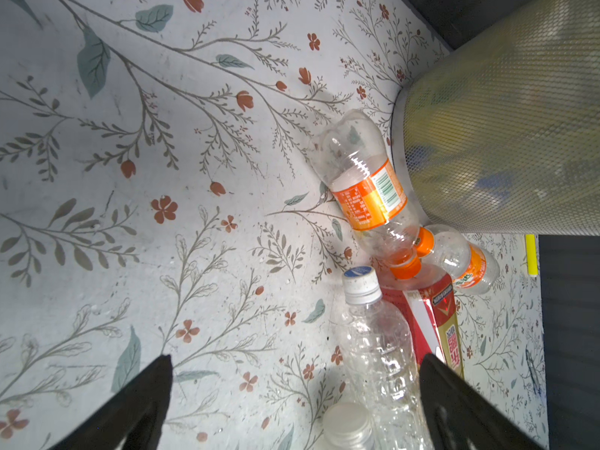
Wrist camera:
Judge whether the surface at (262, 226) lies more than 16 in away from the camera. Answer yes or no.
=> no
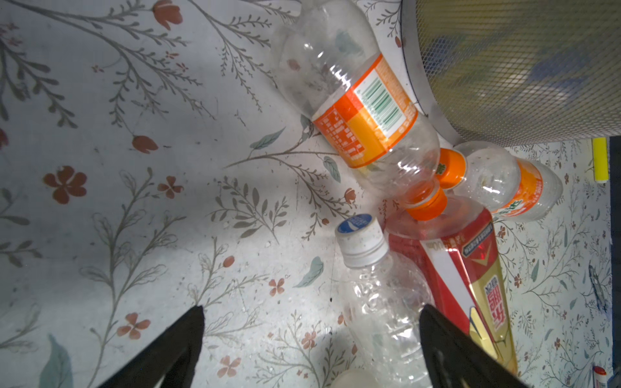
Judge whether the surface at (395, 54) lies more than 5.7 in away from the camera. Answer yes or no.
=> yes
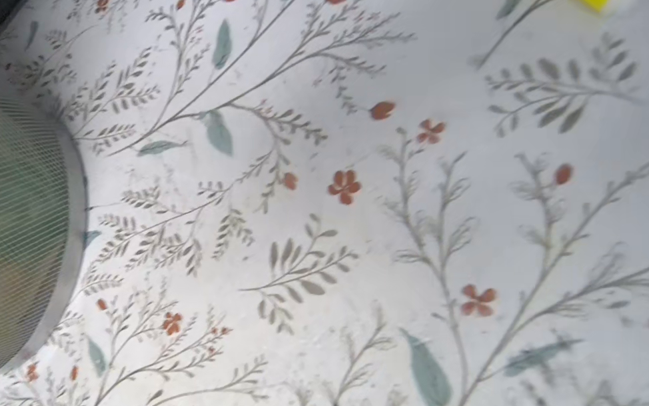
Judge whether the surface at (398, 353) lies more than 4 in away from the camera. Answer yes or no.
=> yes
